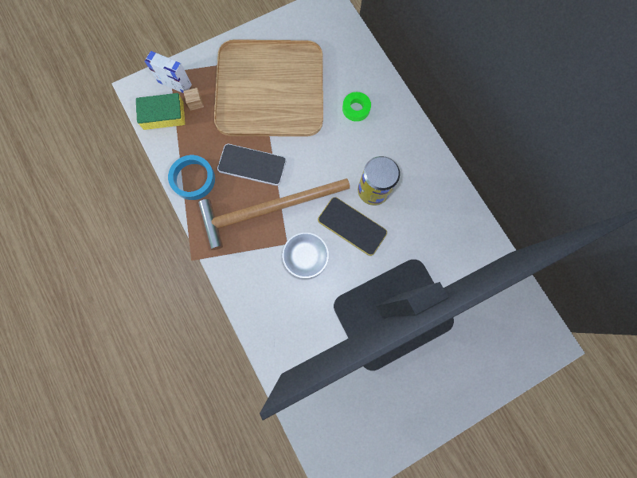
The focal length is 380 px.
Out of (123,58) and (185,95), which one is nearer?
(185,95)

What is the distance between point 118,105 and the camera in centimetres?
184.5

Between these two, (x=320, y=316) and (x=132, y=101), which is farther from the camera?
(x=132, y=101)

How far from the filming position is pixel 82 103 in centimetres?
184.4

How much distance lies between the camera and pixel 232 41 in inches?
37.13

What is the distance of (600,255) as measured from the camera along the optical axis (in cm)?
77.4

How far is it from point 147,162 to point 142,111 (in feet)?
3.293

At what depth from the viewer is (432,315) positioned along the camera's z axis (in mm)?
464

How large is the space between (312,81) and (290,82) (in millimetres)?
54

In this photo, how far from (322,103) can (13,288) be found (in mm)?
1616

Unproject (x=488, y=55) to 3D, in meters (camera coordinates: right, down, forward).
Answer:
(0.349, -0.377, 0.785)

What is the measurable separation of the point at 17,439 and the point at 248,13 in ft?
7.143

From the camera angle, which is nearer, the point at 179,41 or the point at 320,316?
the point at 320,316

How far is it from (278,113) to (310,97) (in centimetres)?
8.7

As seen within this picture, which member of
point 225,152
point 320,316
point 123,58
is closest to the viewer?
point 320,316

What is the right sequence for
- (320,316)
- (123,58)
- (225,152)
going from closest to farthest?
(320,316)
(225,152)
(123,58)

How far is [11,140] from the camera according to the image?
1.796 m

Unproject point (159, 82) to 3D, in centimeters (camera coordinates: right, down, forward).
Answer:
(-38.1, -37.6, 91.9)

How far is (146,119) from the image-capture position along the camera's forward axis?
865 millimetres

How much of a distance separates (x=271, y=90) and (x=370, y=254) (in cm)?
46.1

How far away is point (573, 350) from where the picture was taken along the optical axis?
2.669ft

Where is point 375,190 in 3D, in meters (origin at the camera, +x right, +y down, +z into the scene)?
(0.115, -0.099, 0.773)

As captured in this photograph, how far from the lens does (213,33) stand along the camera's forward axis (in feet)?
6.365
